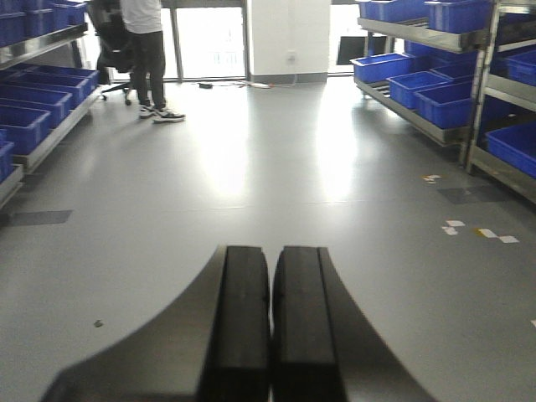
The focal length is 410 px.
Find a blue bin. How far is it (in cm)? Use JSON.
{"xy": [403, 85], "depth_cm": 303.4}
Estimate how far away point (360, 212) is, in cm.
205.0
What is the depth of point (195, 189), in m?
2.303
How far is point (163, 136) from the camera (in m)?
3.140
